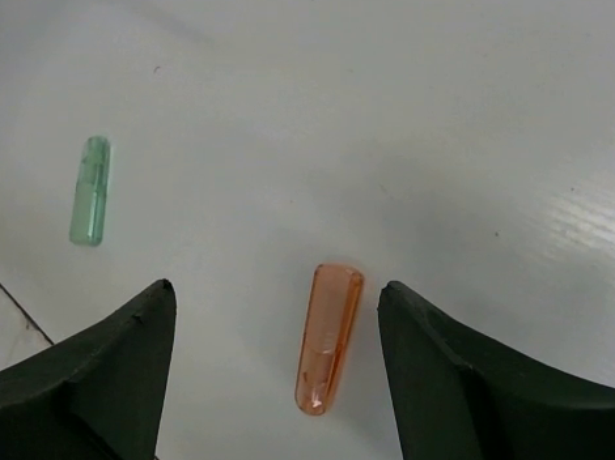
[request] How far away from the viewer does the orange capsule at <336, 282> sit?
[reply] approximately 0.282 meters
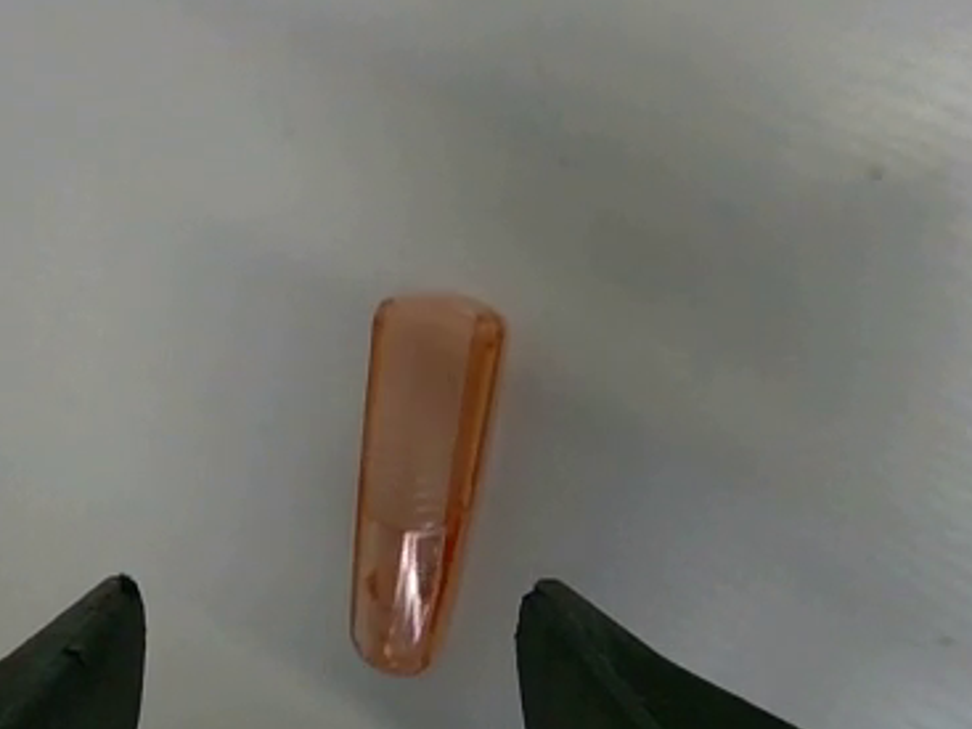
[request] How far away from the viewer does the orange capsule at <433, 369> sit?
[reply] approximately 0.215 meters
